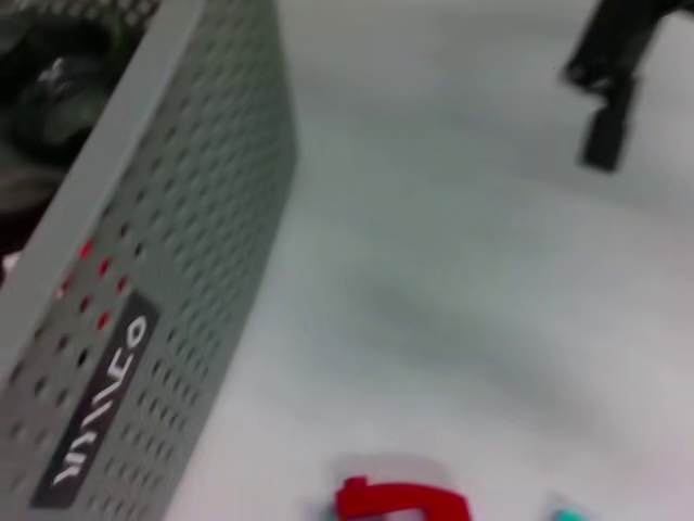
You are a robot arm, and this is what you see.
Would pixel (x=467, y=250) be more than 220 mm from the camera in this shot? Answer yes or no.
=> Yes.
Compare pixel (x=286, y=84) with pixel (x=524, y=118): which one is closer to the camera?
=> Pixel (x=286, y=84) is closest.
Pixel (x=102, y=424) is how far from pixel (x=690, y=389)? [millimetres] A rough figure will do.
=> About 225 mm, straight-line.
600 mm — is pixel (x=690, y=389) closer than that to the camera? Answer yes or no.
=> Yes.
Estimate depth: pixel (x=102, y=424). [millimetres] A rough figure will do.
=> Roughly 181 mm.
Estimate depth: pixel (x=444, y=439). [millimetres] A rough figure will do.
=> Somewhere near 267 mm.
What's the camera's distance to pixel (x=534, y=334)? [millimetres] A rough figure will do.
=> Around 284 mm.
